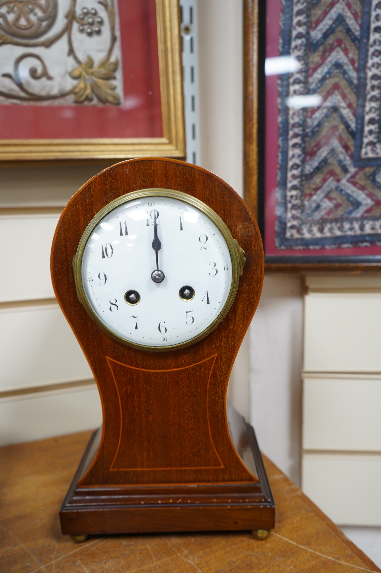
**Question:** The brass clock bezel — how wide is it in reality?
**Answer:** roughly 4.9 in

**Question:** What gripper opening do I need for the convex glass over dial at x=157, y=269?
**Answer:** roughly 4.7 in

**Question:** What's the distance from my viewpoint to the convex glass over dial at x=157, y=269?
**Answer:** roughly 13.0 in

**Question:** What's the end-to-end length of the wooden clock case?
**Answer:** roughly 11.6 in

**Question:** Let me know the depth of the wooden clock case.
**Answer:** roughly 13.8 in

